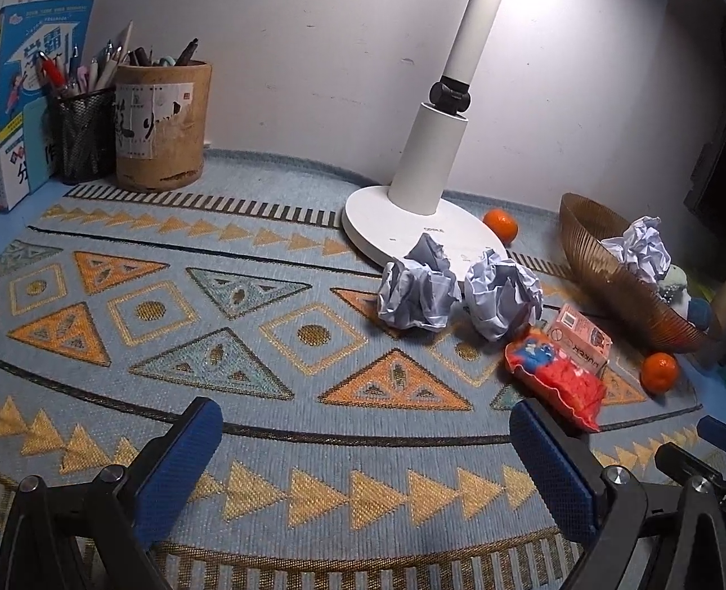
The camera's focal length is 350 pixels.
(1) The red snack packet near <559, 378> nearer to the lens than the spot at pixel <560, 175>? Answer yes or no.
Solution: yes
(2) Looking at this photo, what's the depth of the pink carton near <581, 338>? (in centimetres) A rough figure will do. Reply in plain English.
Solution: The distance between the lens and the pink carton near <581, 338> is 23 cm.
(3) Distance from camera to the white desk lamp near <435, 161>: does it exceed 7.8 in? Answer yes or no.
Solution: yes
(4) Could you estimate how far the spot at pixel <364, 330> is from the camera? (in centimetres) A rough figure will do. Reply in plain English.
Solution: The z-distance from the camera to the spot at pixel <364, 330> is 21 cm.
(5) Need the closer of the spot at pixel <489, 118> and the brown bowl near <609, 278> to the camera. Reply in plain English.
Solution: Looking at the spot at pixel <489, 118> and the brown bowl near <609, 278>, what sits nearer the lens is the brown bowl near <609, 278>.
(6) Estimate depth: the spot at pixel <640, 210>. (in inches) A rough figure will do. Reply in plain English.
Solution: In this image, the depth of the spot at pixel <640, 210> is roughly 16 in.
